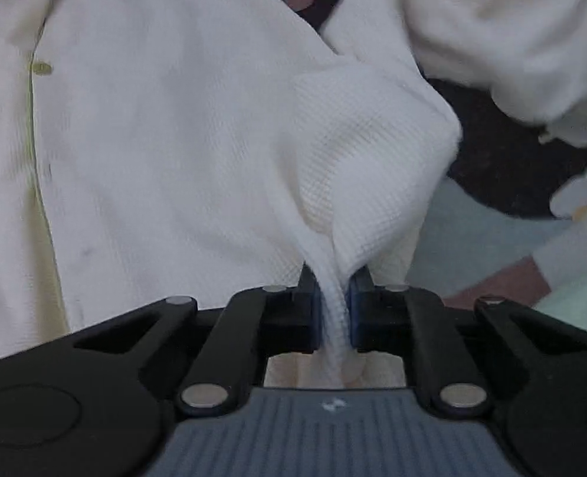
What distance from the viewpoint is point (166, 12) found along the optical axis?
0.996 feet

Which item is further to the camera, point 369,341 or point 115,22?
point 115,22

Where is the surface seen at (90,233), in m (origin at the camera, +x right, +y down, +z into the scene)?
(-0.117, 0.000, 0.236)

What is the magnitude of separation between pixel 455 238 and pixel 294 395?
0.645 ft

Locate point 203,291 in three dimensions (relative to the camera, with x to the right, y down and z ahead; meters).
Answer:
(-0.046, 0.028, 0.223)

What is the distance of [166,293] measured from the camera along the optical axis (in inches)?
8.76

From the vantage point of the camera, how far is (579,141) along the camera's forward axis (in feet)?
0.87

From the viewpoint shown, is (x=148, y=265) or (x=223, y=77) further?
(x=223, y=77)

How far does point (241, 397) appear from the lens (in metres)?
0.07

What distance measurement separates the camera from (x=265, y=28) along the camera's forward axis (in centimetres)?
29.5

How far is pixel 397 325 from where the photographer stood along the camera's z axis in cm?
9.7

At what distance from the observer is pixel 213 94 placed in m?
0.27

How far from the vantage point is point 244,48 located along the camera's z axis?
0.29m

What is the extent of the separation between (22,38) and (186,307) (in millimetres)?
359

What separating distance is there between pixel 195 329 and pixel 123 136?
20.4cm

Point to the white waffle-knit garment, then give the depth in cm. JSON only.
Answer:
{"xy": [161, 130], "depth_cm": 26.0}

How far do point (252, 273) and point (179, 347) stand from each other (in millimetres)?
141
